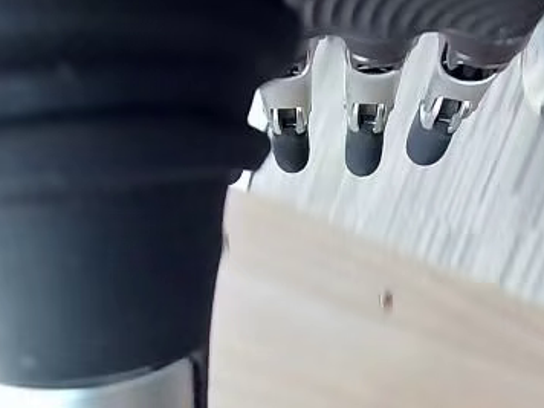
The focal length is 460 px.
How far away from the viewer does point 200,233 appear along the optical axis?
0.06 meters

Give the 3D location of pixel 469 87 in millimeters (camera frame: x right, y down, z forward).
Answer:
(57, -33, 137)

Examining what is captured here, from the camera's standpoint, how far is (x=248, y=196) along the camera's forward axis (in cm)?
26.9

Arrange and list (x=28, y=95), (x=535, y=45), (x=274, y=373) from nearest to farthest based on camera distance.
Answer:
(x=28, y=95) < (x=274, y=373) < (x=535, y=45)

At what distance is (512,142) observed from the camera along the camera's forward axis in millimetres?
1110

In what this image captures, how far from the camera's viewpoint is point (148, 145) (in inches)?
2.17

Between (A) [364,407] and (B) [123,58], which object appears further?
(A) [364,407]

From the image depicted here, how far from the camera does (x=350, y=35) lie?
88 millimetres

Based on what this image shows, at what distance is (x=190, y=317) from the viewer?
6.3cm

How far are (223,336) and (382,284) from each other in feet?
0.33

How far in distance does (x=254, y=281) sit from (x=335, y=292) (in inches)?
1.94

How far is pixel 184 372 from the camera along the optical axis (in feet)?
0.21

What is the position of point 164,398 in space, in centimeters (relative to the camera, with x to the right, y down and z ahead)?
(-1.5, 2.7, 6.2)

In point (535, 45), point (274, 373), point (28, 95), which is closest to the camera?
point (28, 95)

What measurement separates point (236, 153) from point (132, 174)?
0.01 metres

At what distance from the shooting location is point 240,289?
10.00 inches

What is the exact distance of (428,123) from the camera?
161 millimetres

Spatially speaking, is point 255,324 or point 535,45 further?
point 535,45

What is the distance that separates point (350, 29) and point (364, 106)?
80 mm

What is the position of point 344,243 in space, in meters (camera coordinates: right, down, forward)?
(0.044, 0.024, 0.274)

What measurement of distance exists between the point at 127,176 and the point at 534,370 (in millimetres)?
319

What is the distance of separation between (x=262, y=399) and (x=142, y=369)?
7.99 inches

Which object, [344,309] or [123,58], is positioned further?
[344,309]
